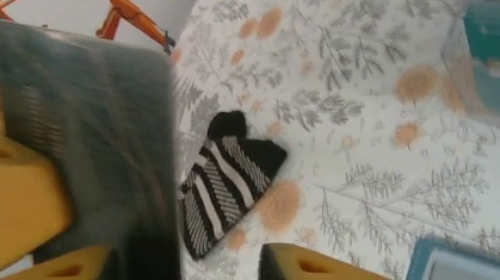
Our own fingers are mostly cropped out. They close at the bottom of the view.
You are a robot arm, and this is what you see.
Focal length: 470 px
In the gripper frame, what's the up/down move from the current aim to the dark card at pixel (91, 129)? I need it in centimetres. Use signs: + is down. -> -3
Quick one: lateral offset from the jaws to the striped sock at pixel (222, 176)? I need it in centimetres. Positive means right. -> +3
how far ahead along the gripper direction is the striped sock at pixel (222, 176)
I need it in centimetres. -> 30
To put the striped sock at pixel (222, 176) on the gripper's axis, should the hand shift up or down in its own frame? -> down
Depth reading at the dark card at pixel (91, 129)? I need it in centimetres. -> 9
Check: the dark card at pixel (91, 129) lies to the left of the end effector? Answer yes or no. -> Yes
